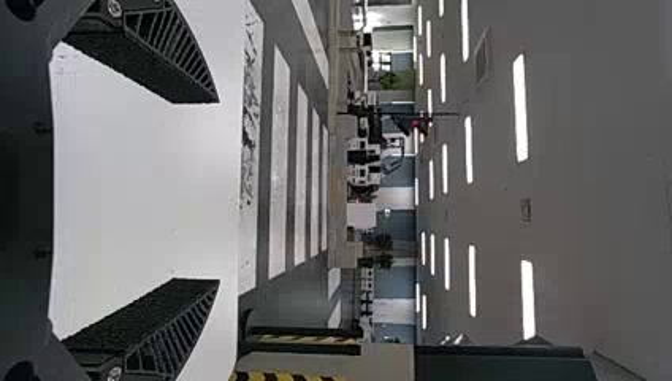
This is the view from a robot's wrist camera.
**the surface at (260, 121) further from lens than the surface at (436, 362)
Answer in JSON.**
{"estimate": true}

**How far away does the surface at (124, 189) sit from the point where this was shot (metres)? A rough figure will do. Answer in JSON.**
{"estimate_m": 0.4}

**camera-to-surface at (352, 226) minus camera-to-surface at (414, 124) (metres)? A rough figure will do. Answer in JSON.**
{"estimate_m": 2.3}

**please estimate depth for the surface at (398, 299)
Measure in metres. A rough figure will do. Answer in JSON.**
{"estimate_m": 12.1}

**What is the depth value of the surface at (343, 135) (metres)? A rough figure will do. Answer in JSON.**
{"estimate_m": 7.1}

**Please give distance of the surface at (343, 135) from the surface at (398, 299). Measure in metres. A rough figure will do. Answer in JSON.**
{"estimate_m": 7.3}

